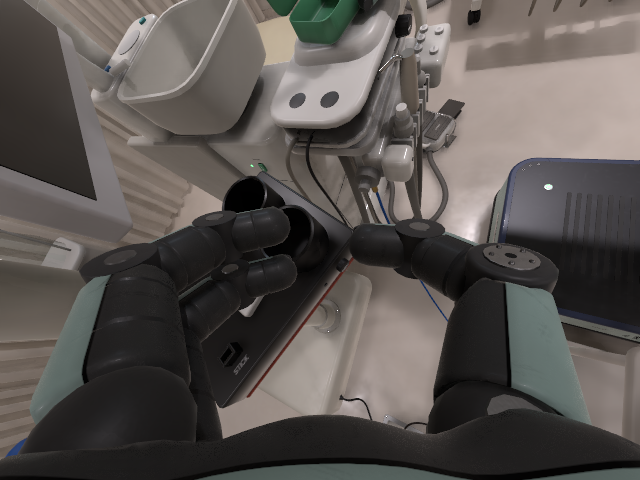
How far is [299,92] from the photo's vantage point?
36.1cm

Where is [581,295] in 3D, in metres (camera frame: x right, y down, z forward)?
(0.699, 0.148, 0.636)

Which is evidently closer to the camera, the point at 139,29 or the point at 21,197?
the point at 21,197

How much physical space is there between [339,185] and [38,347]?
1.81 meters

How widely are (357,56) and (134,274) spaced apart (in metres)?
0.39

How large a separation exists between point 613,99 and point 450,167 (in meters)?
0.63

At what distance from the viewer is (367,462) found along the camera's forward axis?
26 millimetres

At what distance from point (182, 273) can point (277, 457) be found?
3.31 inches

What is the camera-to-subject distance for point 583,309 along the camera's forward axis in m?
0.63

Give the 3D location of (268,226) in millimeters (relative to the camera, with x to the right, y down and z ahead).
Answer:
(-26, -7, 119)

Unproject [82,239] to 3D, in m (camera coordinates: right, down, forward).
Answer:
(-1.370, -0.003, 1.370)

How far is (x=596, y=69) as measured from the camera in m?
1.02

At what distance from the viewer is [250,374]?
0.22 metres

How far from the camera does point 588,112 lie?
3.226 feet

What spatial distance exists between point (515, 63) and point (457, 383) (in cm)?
170.0

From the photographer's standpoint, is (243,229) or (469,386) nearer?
(469,386)

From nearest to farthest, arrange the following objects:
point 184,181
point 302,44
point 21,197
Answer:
point 21,197, point 302,44, point 184,181

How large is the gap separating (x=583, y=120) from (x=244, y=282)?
150.7 cm

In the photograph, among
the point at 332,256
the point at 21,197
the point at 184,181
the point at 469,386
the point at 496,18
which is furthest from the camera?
the point at 184,181

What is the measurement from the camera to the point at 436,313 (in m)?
0.98

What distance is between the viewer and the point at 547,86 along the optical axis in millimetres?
1075

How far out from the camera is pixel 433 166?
1.14 m
